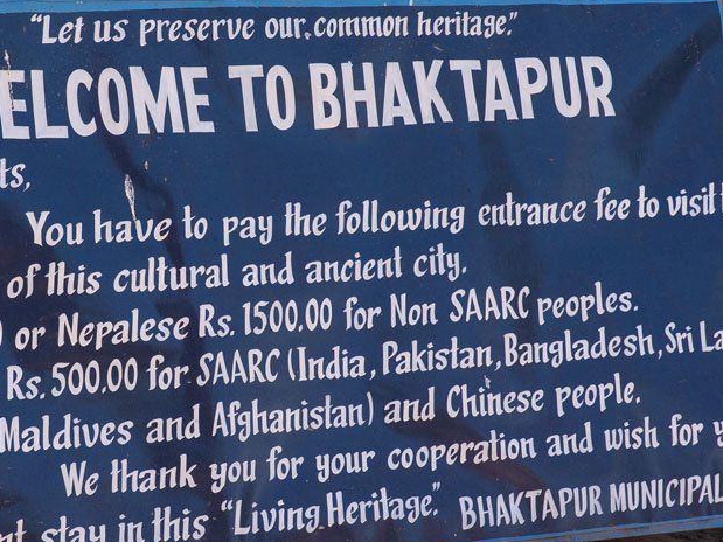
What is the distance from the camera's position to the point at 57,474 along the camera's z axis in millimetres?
3324

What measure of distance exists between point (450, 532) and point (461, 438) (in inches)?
9.0

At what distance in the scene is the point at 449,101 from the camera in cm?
375

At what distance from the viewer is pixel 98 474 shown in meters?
3.36

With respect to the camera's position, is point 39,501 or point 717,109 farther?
point 717,109

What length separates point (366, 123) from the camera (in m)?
3.67

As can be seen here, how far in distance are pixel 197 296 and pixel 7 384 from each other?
483 mm

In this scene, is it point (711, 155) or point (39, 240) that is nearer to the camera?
point (39, 240)

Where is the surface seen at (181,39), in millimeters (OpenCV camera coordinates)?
(-421, -543, 3503)

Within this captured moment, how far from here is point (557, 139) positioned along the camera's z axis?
12.6 feet

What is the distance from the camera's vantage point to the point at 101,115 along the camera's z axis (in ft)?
11.2

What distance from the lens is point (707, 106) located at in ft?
13.3

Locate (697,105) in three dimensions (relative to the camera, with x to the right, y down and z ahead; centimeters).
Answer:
(89, -44, 404)

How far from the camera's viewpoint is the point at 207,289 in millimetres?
3474

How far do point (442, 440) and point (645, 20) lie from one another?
4.11ft

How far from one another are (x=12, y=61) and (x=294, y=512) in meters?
1.23

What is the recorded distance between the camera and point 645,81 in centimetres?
398

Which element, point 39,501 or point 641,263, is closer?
point 39,501

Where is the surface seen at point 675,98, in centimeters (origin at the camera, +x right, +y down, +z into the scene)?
(83, -46, 401)

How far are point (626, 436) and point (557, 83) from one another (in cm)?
92

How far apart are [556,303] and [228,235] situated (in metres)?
0.88
